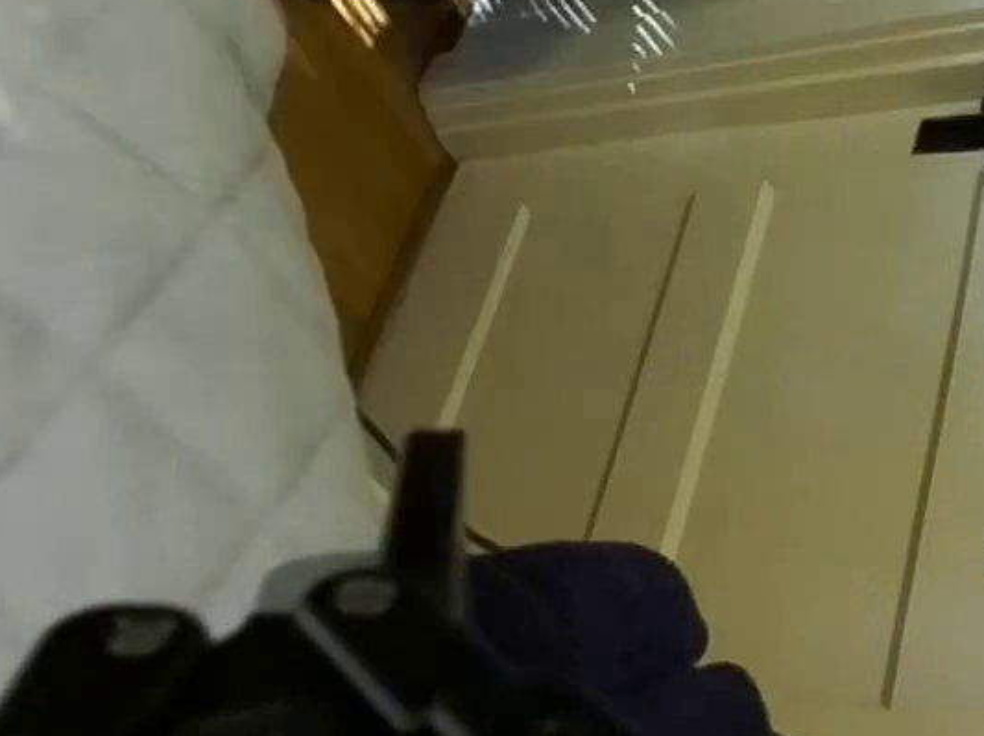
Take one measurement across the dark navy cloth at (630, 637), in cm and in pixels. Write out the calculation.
True size ≈ 12.1 cm
Edges: (495, 552), (769, 726)
Apparent size = √((769 - 495)² + (726 - 552)²) = 325 px
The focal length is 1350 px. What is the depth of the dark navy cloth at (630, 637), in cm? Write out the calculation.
Distance = focal length × true size / apparent size = 1350 × 12.1 / 325 = 50.3 cm
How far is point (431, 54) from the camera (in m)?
2.01
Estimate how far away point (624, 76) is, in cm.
177.9
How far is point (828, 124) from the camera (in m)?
1.67
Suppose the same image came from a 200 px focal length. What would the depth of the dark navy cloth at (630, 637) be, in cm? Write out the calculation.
Distance = focal length × true size / apparent size = 200 × 12.1 / 325 = 7.4 cm
